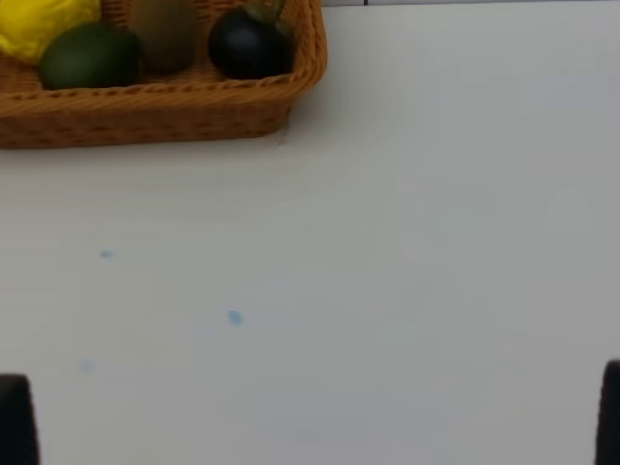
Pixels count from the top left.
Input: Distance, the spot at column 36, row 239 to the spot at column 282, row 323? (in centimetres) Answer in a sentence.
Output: Between the spot at column 36, row 239 and the spot at column 282, row 323, the distance is 18.5 cm.
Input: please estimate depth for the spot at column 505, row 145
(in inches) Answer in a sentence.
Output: The spot at column 505, row 145 has a depth from the camera of 22.2 in.
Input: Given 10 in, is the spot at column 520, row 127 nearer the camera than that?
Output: no
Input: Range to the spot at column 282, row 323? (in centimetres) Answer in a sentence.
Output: The estimated depth of the spot at column 282, row 323 from the camera is 45.6 cm.
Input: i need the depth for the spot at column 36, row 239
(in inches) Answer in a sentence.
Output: The camera is separated from the spot at column 36, row 239 by 19.9 in.
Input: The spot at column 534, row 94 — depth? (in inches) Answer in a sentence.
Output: The distance from the camera to the spot at column 534, row 94 is 23.8 in.
